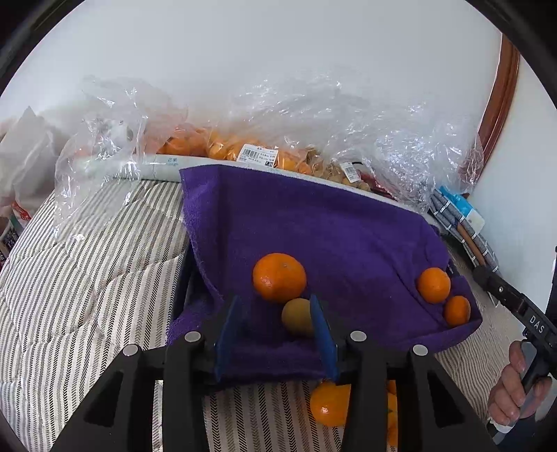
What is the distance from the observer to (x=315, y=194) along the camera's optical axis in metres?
0.260

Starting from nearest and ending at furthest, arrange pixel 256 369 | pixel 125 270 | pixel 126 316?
pixel 256 369 < pixel 126 316 < pixel 125 270

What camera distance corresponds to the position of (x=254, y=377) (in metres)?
0.109

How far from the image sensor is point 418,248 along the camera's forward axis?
0.869 ft

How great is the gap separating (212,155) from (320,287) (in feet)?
0.815

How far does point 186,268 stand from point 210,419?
0.331 feet

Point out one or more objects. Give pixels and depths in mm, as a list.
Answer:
- orange mandarin (279, 276): 149 mm
- small greenish-brown fruit (298, 316): 136 mm
- purple towel (313, 223): 249 mm

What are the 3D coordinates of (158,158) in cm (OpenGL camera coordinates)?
(-14.8, 10.4, -22.7)

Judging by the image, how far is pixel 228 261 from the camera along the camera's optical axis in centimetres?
17.8

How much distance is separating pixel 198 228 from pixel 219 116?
25.6 centimetres

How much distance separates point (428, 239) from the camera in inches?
10.72

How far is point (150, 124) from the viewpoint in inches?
8.64

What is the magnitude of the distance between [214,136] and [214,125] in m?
0.026

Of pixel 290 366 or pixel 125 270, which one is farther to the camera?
pixel 125 270

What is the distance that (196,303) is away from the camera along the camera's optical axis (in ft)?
0.399

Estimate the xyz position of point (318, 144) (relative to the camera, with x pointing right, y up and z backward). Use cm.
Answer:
(7.4, 16.8, -33.9)

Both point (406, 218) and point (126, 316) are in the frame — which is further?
point (406, 218)

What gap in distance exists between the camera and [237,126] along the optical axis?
31.1cm
